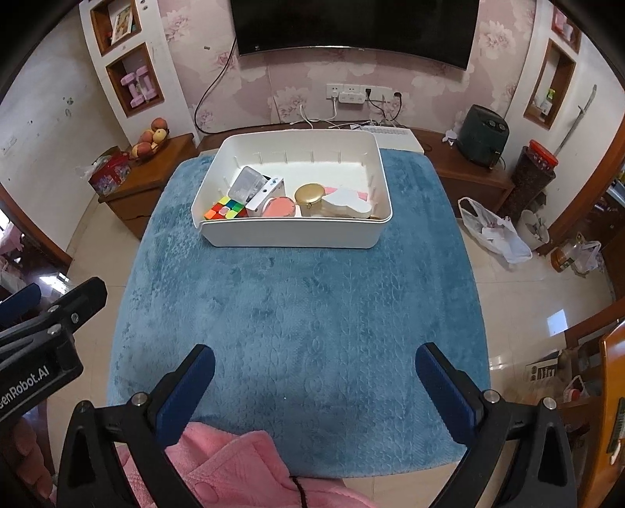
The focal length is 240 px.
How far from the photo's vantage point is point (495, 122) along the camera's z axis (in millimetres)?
745

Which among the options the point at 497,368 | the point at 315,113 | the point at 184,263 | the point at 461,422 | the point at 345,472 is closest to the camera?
the point at 461,422

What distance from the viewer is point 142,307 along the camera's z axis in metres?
0.353

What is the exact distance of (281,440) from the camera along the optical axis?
264mm

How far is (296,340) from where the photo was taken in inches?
12.90

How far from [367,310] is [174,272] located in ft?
1.105

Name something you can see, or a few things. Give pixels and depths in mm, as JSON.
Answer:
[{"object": "colour cube", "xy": [227, 208], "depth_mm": 372}, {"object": "dark appliance", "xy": [483, 137], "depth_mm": 823}, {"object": "white bin", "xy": [289, 237], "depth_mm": 364}, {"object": "gold-lidded jar", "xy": [311, 197], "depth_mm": 388}, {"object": "blue-covered table", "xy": [297, 313], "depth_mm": 345}, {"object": "pink round case", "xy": [278, 207], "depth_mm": 377}]

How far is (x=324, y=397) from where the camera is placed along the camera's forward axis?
0.290 meters

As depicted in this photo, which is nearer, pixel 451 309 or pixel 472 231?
pixel 451 309

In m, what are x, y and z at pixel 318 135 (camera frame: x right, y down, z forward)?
(0.006, -0.286, 0.429)

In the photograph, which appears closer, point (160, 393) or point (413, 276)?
point (160, 393)

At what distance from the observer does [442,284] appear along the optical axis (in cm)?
35.4

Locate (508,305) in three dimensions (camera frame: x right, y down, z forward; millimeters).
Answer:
(1060, 161, 1009)

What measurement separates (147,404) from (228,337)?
283 mm

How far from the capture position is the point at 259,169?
0.489m

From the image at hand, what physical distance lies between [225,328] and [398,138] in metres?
1.091

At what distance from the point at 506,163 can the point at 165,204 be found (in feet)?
5.627

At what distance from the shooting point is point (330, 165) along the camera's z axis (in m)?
0.483
